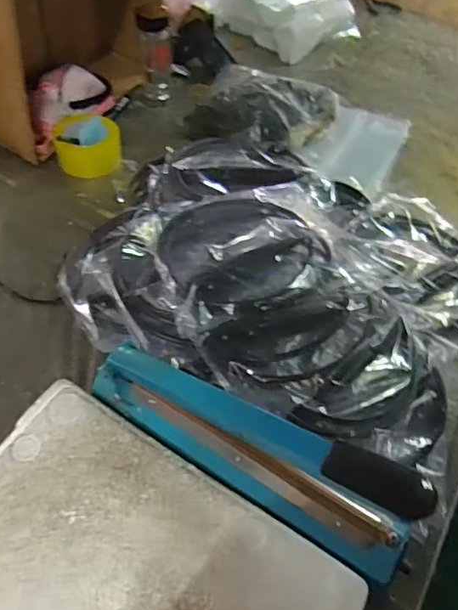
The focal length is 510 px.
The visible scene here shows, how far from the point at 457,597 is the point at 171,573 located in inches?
49.22

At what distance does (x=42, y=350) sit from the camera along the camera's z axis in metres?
0.698

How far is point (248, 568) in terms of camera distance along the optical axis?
1.664 feet

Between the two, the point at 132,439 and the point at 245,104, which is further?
the point at 245,104

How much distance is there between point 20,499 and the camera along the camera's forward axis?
52.8cm

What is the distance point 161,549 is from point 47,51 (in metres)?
0.933

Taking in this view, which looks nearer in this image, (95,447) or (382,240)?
(95,447)

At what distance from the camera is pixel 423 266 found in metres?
0.804

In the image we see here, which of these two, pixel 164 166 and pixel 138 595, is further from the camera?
pixel 164 166

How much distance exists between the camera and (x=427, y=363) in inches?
26.14

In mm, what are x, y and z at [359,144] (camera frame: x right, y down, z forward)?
(263, -325, 1019)

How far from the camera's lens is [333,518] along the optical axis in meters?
0.525

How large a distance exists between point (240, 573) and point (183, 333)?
10.34 inches

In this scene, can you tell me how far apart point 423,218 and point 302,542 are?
1.825 feet

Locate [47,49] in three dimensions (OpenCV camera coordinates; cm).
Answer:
(-36.2, -50.9, 98.2)

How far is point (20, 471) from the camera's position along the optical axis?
21.40 inches

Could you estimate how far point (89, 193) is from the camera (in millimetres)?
895

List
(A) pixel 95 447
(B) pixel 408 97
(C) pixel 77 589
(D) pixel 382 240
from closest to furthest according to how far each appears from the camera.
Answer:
(C) pixel 77 589
(A) pixel 95 447
(D) pixel 382 240
(B) pixel 408 97

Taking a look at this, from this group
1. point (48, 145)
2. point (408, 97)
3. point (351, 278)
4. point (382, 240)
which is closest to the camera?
point (351, 278)

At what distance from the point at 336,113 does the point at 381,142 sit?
109mm

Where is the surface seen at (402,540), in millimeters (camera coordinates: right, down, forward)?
(172, 234, 515)

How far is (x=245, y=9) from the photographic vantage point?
1224 mm

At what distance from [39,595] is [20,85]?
0.707 metres
